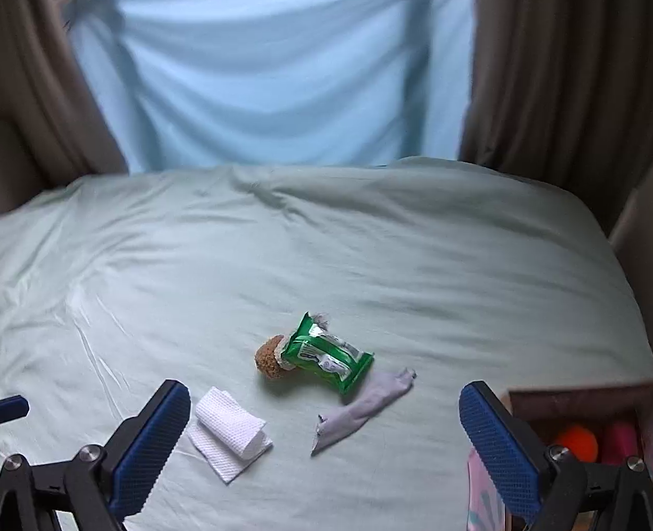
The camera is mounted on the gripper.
Question: Would you say the surface at (x=568, y=280) is behind the surface at (x=82, y=227), depth-wise, from the camera's view?
[A] No
[B] Yes
Answer: [A] No

Question: Straight-line distance, the surface at (x=328, y=319) to the surface at (x=404, y=400)?
[A] 5.8 in
[B] 3.4 in
Answer: [A] 5.8 in

Question: I need to know which is nearer the camera, the surface at (x=462, y=294) or the surface at (x=404, y=400).
[A] the surface at (x=462, y=294)
[B] the surface at (x=404, y=400)
Answer: [B] the surface at (x=404, y=400)

Question: Looking at this photo, is the surface at (x=352, y=348) or the surface at (x=328, y=319) farther from where the picture was taken?
[A] the surface at (x=352, y=348)
[B] the surface at (x=328, y=319)
Answer: [B] the surface at (x=328, y=319)

Question: In the actual world, the surface at (x=82, y=227) is how far from the surface at (x=352, y=348)?
[A] 44.1 in
[B] 27.9 in
Answer: [B] 27.9 in

Question: What's the camera depth reading for the surface at (x=238, y=382)?
[A] 7.6 in
[B] 14.5 in
Answer: [B] 14.5 in

